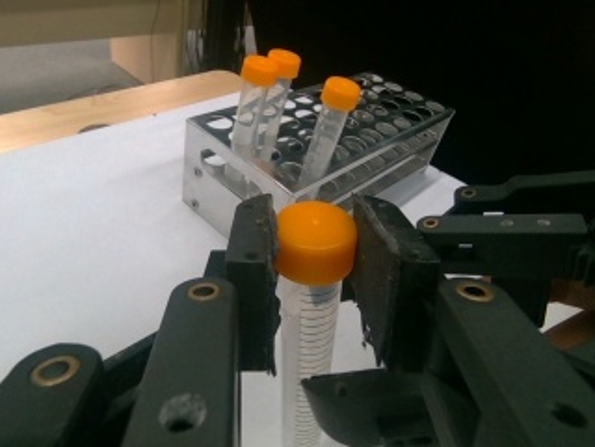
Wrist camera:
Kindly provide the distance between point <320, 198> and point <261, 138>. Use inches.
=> 2.2
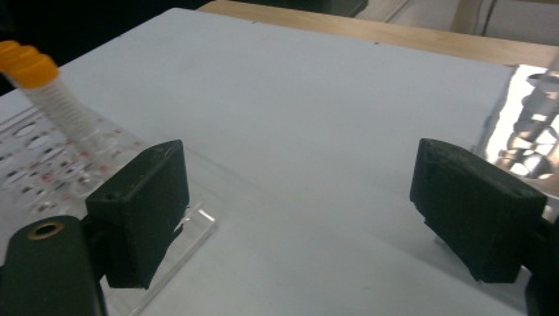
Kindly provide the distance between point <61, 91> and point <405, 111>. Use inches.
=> 10.6
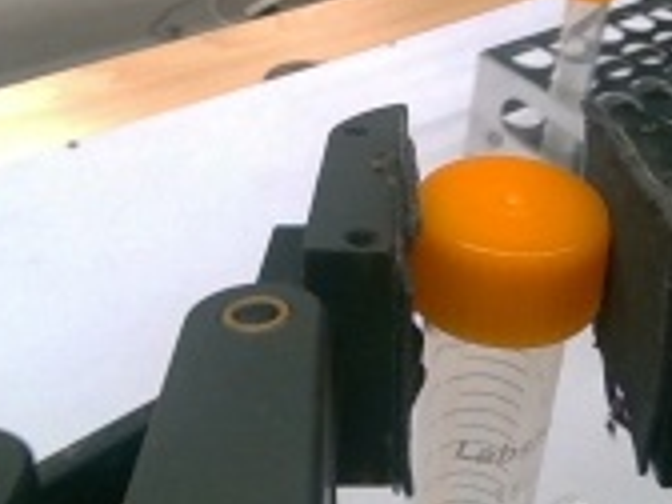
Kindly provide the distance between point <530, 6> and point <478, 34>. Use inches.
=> 2.6
